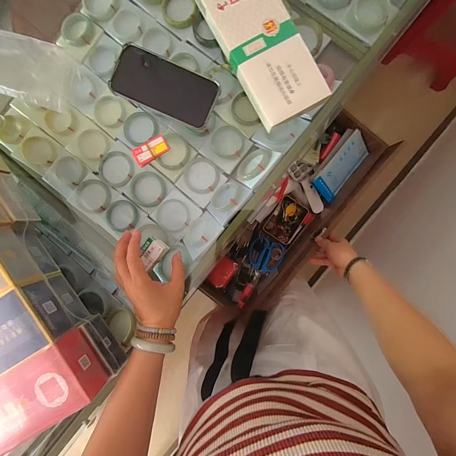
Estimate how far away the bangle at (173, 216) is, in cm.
47.4
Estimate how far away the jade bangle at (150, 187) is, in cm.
48.1
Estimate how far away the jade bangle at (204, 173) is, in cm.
47.1
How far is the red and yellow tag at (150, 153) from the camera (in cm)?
38.5
